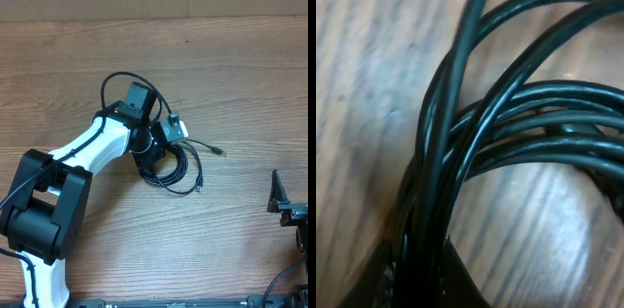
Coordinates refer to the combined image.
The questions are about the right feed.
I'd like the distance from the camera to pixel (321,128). 92 mm
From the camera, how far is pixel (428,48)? 96 mm
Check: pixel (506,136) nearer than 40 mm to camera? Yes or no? no
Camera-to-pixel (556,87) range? 94 mm
